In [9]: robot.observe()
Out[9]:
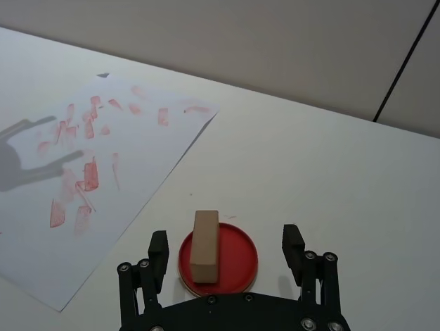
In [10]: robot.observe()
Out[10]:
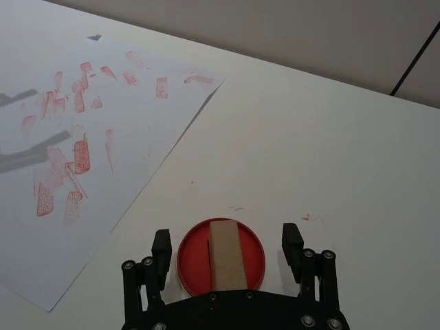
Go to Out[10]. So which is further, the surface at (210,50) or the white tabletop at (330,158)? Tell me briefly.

The surface at (210,50), I'd say.

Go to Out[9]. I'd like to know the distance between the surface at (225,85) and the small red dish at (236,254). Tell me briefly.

approx 28.1 cm

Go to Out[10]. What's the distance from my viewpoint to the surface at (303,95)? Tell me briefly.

Depth: 33.2 cm.

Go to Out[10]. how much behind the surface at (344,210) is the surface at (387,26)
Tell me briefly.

It's 4.9 cm farther away.

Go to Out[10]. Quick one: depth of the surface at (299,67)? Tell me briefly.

37.7 cm from the camera.

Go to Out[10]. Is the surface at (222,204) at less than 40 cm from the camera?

Yes

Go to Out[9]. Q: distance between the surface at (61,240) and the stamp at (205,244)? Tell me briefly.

roughly 13.9 cm

